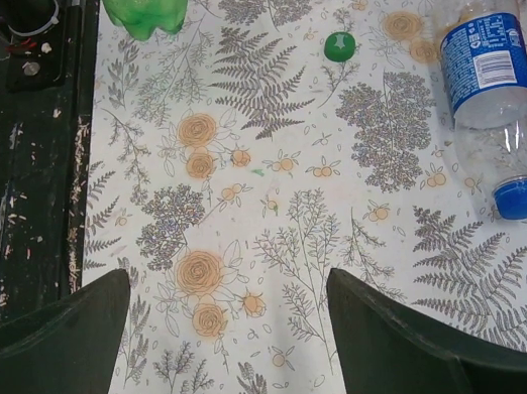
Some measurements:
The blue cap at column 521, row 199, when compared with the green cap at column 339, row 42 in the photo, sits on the right.
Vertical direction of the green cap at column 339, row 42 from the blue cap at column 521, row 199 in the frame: up
